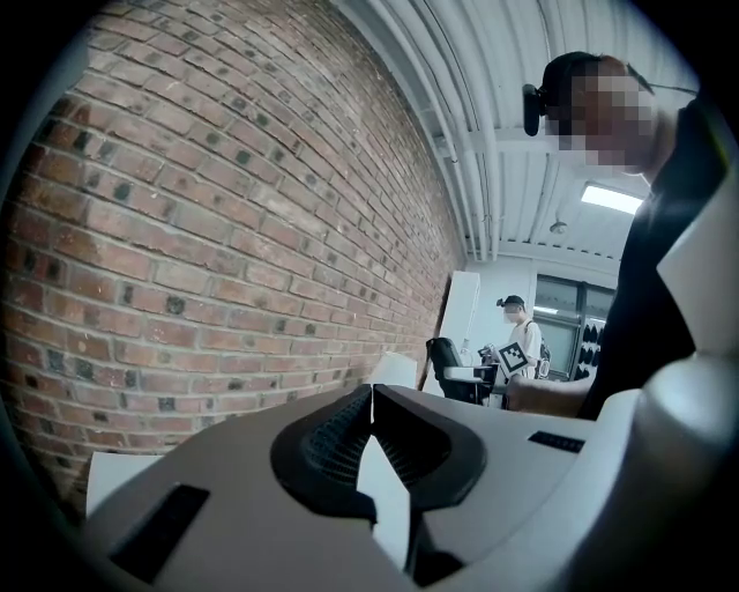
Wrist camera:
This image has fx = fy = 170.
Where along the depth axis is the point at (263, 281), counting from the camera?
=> 40.1 centimeters
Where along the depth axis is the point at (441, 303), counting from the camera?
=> 175.0 centimeters
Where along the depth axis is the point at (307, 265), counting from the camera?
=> 49.5 centimeters
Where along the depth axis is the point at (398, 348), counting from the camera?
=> 109.4 centimeters
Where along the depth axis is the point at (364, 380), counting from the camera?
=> 84.0 centimeters
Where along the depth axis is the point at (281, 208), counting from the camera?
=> 39.7 centimeters
